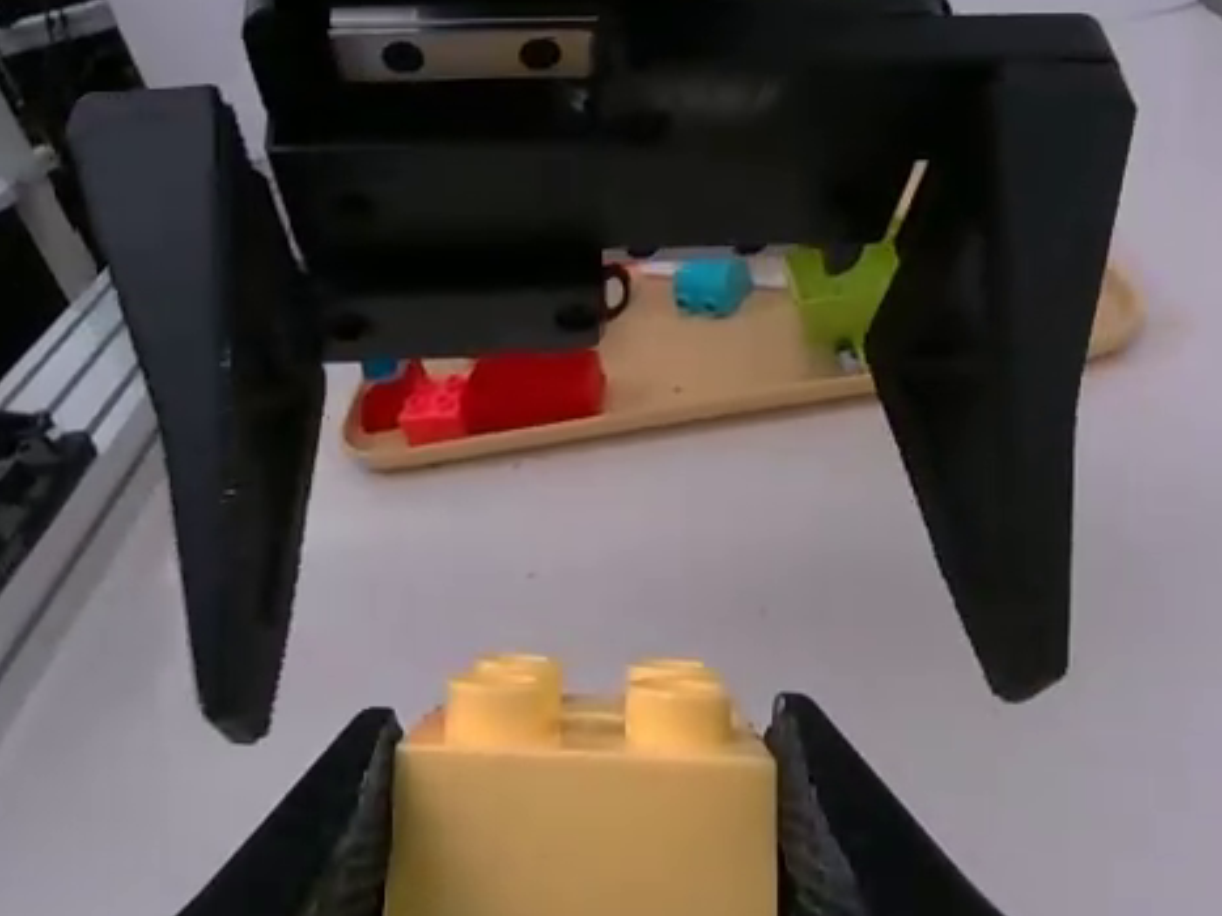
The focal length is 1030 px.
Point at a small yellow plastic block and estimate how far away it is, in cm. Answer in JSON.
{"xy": [582, 838], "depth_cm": 8.2}
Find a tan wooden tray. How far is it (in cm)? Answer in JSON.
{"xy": [673, 367], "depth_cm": 50.9}
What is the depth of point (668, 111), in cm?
14.4
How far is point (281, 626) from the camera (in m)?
0.130
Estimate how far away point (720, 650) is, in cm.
36.2
